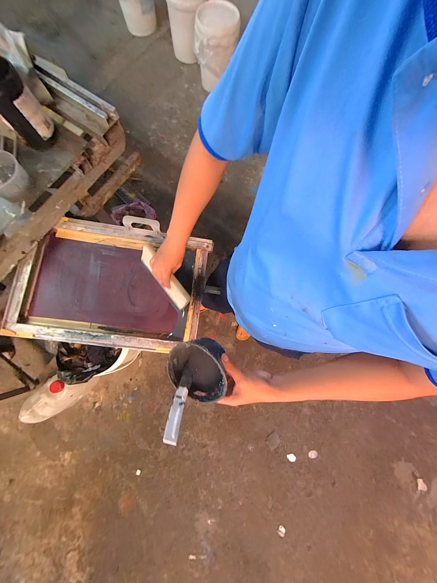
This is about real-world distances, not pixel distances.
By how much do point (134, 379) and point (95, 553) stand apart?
0.82 meters

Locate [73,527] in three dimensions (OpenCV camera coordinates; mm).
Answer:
(-740, 1203, 1018)

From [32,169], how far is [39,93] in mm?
234

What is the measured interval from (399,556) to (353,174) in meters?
1.91

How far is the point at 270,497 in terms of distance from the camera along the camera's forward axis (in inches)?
43.92

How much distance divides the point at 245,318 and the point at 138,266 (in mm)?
453

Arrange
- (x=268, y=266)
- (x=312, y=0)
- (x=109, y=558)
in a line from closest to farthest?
(x=312, y=0), (x=268, y=266), (x=109, y=558)

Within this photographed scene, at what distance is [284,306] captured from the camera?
0.30 metres

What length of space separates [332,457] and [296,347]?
1.29 m

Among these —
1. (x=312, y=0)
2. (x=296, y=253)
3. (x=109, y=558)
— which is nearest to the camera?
(x=312, y=0)

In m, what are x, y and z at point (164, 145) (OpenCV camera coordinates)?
(-0.412, -1.115, 1.523)

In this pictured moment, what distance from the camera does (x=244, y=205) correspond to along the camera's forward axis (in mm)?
1437

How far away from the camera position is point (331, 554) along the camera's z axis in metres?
1.06

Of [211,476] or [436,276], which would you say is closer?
[436,276]

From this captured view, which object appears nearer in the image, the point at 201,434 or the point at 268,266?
the point at 268,266

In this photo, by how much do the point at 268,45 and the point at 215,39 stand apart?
1867 millimetres

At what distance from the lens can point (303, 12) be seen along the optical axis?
14.0 centimetres

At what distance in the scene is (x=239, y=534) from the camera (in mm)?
1071

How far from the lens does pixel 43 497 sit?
3.407ft

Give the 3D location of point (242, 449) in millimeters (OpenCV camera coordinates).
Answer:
(139, 916, 1163)

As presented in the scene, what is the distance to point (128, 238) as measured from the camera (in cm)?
67.5

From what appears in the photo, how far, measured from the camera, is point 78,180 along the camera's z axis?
62.8 centimetres

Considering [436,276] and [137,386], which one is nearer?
[436,276]
